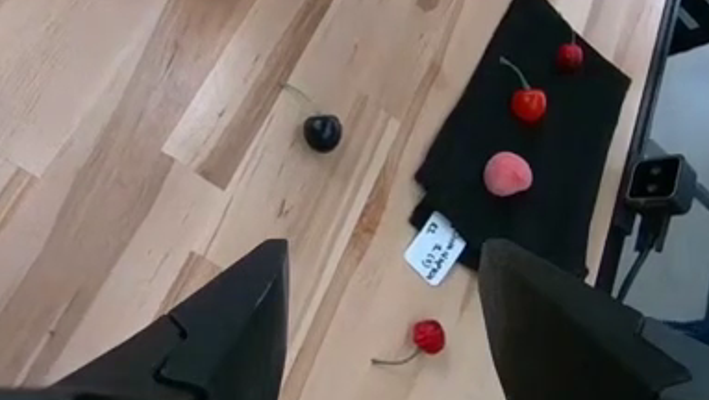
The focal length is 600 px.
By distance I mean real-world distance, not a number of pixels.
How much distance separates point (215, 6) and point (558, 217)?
0.31 m

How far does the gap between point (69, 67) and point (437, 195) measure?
0.837 ft

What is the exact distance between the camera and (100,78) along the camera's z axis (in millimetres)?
331

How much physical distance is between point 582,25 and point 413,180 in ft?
0.85

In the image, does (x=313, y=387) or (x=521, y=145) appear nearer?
(x=313, y=387)

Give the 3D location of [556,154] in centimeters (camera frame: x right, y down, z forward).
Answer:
(16.6, -3.8, 49.5)

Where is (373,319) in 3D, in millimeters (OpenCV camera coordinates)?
(12, 79, 408)

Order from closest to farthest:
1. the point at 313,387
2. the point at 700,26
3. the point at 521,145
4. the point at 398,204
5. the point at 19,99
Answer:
the point at 19,99 < the point at 313,387 < the point at 398,204 < the point at 521,145 < the point at 700,26

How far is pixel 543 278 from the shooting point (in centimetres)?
8.9

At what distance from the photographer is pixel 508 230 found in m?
0.46

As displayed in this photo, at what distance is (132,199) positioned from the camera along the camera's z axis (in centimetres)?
33.4

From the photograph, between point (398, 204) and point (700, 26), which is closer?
point (398, 204)

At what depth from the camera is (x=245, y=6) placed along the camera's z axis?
38.2cm

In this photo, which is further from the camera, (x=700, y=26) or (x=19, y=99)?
(x=700, y=26)

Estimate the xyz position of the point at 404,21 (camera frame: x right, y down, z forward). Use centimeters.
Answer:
(3.8, -13.6, 45.0)

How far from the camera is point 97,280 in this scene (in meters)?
0.32

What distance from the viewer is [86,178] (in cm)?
32.3

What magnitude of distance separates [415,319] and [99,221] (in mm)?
219

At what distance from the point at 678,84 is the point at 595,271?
6.787 ft

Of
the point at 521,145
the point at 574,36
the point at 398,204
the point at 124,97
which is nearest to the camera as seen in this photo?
the point at 124,97

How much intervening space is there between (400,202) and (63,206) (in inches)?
8.61

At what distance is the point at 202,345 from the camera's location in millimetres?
67

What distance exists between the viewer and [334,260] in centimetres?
39.7
